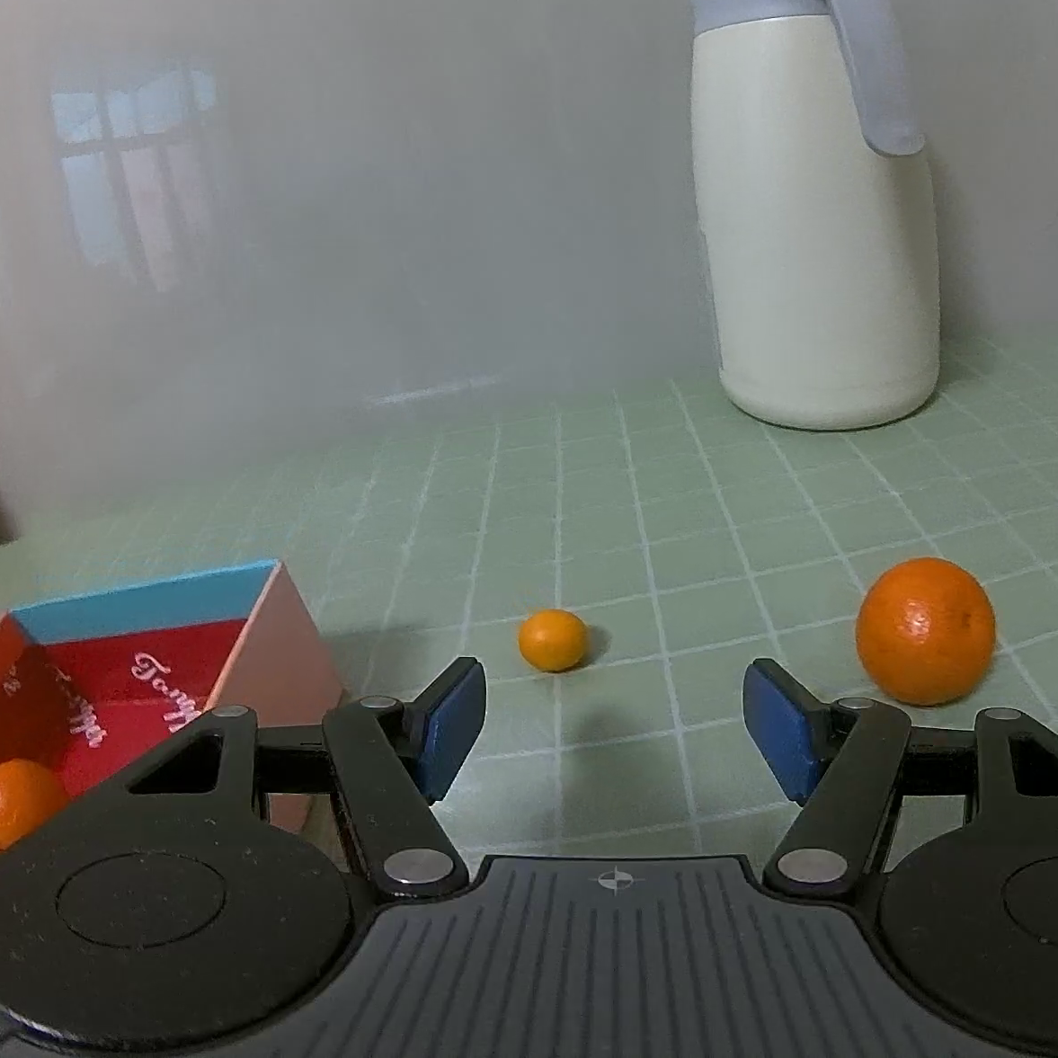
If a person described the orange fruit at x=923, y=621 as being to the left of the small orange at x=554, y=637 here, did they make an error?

Yes.

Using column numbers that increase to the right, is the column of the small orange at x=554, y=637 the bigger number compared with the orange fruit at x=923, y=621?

No.

